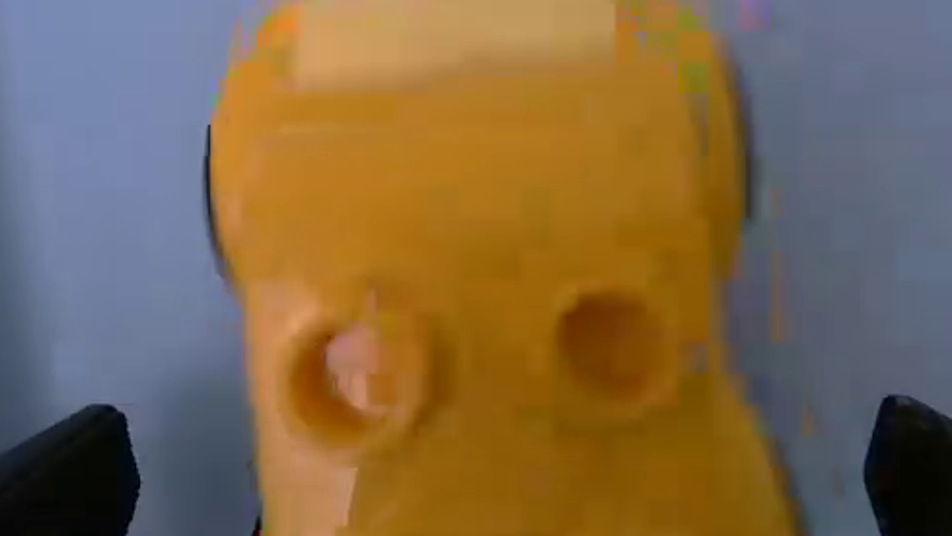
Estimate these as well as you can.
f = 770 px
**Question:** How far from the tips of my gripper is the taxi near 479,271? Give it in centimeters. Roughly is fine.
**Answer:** Approximately 4 cm

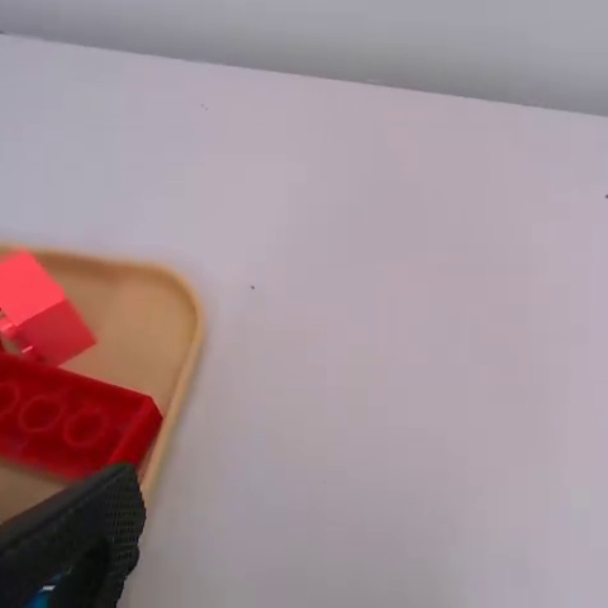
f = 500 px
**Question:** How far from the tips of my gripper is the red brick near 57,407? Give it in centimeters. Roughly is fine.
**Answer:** Approximately 13 cm

